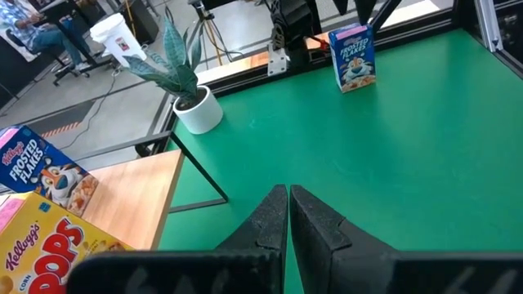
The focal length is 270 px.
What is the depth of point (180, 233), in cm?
46.8
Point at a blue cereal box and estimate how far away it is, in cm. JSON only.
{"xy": [351, 37], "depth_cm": 48.2}
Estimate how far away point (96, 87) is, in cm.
364.0
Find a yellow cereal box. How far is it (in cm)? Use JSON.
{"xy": [50, 239], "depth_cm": 20.6}
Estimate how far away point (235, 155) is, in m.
0.551
